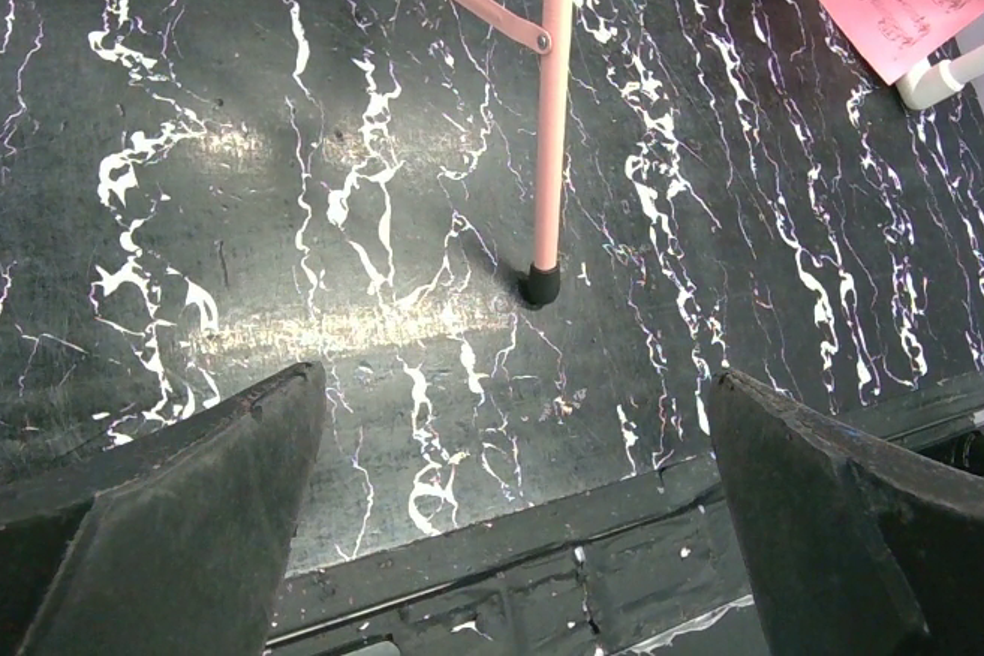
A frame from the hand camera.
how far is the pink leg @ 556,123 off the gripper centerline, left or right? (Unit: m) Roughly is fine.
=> right by 0.02 m
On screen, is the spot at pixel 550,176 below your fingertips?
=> no
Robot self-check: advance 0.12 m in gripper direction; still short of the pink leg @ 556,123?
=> yes
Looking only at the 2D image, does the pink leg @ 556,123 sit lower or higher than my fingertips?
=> higher
